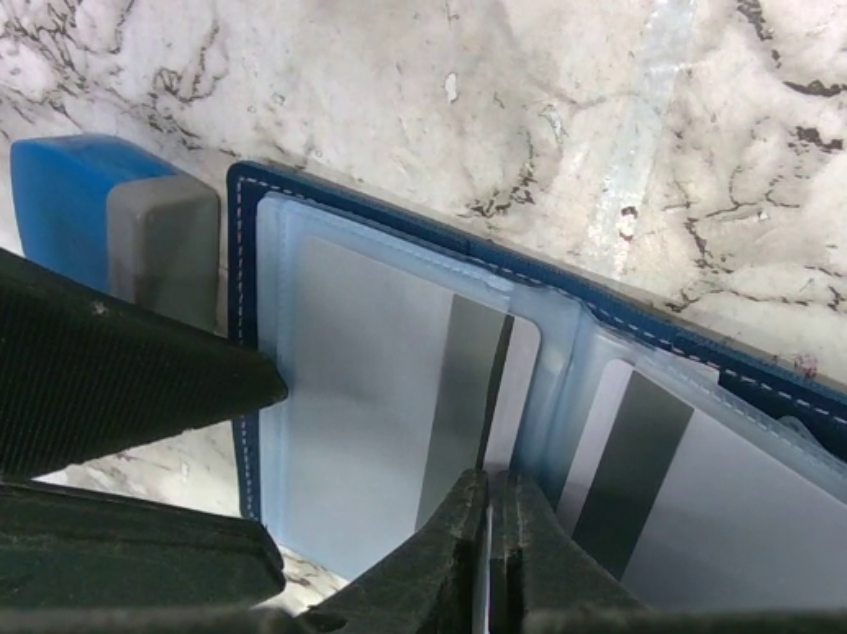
> If the small bright blue block at [67, 167] were pushed a little toward the left edge of the frame, would it get farther from the centre?
[A] no [B] yes
B
> From which side should air be blown at the dark navy bifold card holder at [747, 490] to move it away from the photo's middle, left or right?
[A] left [B] right
A
